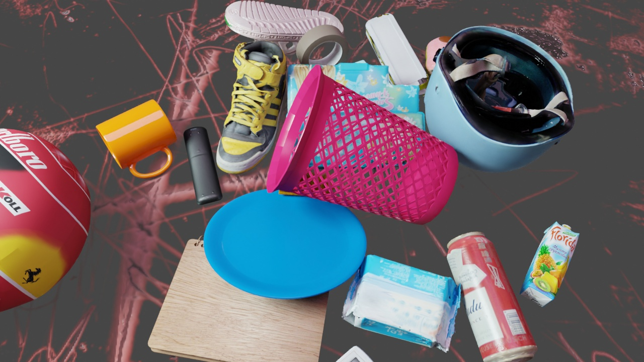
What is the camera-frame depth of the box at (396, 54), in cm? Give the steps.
Edges: (375, 17), (420, 94)
Physical span across the view ≈ 17.5 cm
Span in pixels = √((420 − 375)² + (94 − 17)²) = 89 px
Focal length ≈ 460 px
Distance from the camera = focal length × physical span / span in pixels = 460 × 17.5 / 89 = 90.4 cm
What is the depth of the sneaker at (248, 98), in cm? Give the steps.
Edges: (265, 40), (241, 172)
Physical span across the view ≈ 22.1 cm
Span in pixels = √((265 − 241)² + (172 − 40)²) = 134 px
Distance from the camera = focal length × physical span / span in pixels = 460 × 22.1 / 134 = 75.9 cm
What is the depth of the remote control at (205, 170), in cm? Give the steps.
Edges: (193, 127), (210, 203)
Physical span across the view ≈ 12.6 cm
Span in pixels = √((210 − 193)² + (203 − 127)²) = 78 px
Distance from the camera = focal length × physical span / span in pixels = 460 × 12.6 / 78 = 74.3 cm
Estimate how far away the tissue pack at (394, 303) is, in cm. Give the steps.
Edges: (349, 287), (455, 318)
Physical span across the view ≈ 14.6 cm
Span in pixels = √((455 − 349)² + (318 − 287)²) = 110 px
Distance from the camera = focal length × physical span / span in pixels = 460 × 14.6 / 110 = 61.1 cm
